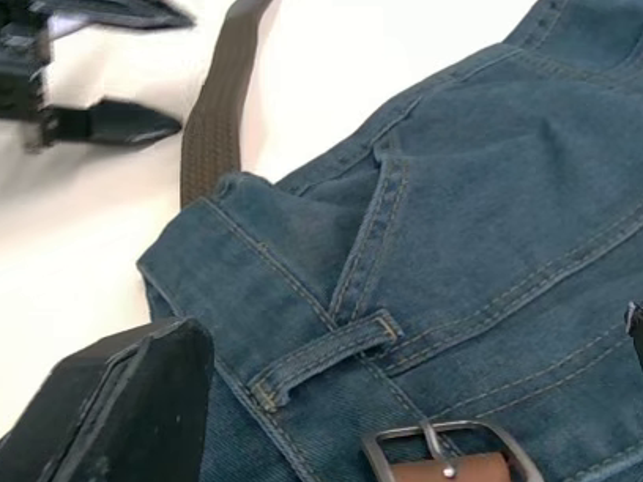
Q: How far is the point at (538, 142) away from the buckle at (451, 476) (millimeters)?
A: Looks like 170 millimeters.
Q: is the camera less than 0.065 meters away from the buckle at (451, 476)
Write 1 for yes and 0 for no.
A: 0
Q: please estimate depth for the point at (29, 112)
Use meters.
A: The depth is 0.326 meters.
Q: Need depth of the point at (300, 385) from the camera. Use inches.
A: Roughly 8.2 inches from the viewpoint.
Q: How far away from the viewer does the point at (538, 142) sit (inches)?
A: It's roughly 10.9 inches from the lens.
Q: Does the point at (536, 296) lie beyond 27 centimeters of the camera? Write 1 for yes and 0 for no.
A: 0
